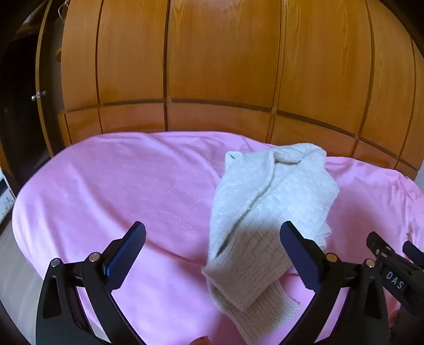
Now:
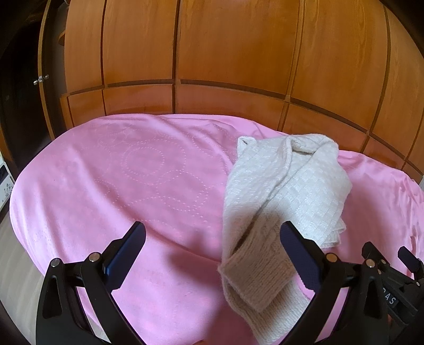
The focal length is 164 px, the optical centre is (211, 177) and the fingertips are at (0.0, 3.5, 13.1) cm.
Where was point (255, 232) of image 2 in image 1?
[236, 238]
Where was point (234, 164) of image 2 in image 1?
[222, 178]
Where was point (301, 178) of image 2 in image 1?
[284, 188]
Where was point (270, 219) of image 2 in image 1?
[250, 227]
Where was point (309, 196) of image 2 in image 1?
[291, 204]
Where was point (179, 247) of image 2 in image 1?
[171, 254]
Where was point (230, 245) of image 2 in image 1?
[213, 250]
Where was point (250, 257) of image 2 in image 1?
[232, 261]
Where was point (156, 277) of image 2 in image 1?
[150, 280]
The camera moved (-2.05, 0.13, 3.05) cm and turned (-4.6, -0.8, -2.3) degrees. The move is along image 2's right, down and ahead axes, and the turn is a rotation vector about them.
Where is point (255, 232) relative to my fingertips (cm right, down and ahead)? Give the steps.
In image 1: (236, 238)
Lens distortion: too large to triangulate
Estimated depth ≈ 19.9 cm
Right of the camera ≈ 5.8 cm
Down from the camera ≈ 7.1 cm
From the fingertips = (right, down, depth) − fingertips = (5.8, 7.1, 19.9) − (0.0, 3.5, 13.1) = (5.8, 3.6, 6.8) cm
Would the fingertips close on that exact spot? no
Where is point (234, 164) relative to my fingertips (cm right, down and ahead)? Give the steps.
In image 1: (222, 178)
Lens distortion: small
Corrected for the turn = (222, 178) rotated by (4.6, 0.8, 2.3) degrees = (225, 165)
Shift in x = 225 − 234 = -9 px, too small to triangulate
Estimated depth ≈ 37.1 cm
Right of the camera ≈ 5.4 cm
Down from the camera ≈ -3.0 cm
From the fingertips = (right, down, depth) − fingertips = (5.4, -3.0, 37.1) − (0.0, 3.5, 13.1) = (5.4, -6.5, 24.0) cm
Would the fingertips close on that exact spot? no
